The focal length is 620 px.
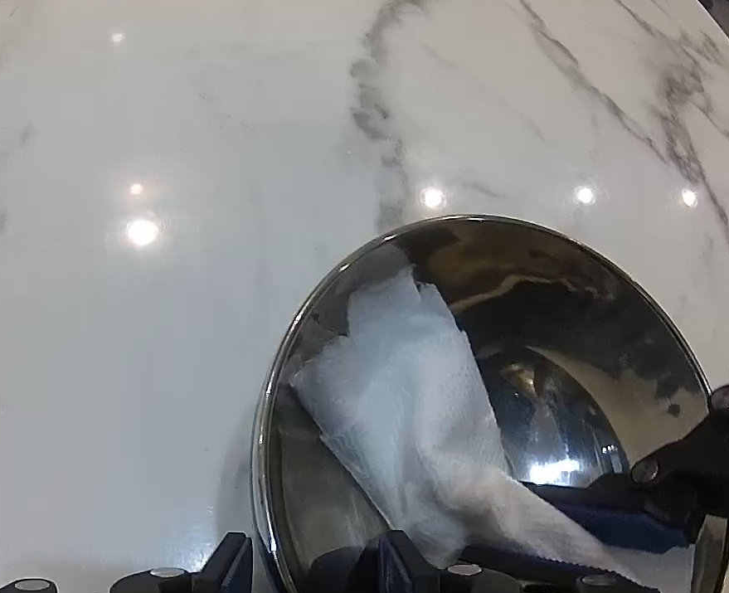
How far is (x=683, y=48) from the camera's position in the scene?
409 mm

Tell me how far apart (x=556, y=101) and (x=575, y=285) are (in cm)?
18.4

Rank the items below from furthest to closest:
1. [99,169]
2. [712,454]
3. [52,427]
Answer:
[99,169]
[52,427]
[712,454]

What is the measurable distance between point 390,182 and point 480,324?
9.7cm

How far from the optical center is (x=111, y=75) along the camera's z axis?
0.776ft

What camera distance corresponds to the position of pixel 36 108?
219mm

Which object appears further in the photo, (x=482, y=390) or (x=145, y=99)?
(x=145, y=99)

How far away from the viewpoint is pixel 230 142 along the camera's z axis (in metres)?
0.235

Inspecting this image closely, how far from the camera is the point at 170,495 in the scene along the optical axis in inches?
6.66

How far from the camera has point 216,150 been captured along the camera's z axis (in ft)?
0.759

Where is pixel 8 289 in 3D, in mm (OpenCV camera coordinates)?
(-118, -6, 183)

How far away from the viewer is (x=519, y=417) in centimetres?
17.0

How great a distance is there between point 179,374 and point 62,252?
0.061 meters

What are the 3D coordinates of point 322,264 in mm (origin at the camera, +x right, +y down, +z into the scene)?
(-15, -11, 220)

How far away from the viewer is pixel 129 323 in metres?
0.190

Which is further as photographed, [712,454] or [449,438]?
[449,438]

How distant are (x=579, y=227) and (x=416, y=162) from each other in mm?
80

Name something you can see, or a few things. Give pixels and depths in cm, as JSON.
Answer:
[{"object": "white grey-veined marble tabletop", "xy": [17, 263], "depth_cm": 18.8}, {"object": "shiny round stainless-steel bowl", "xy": [633, 345], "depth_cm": 16.5}]
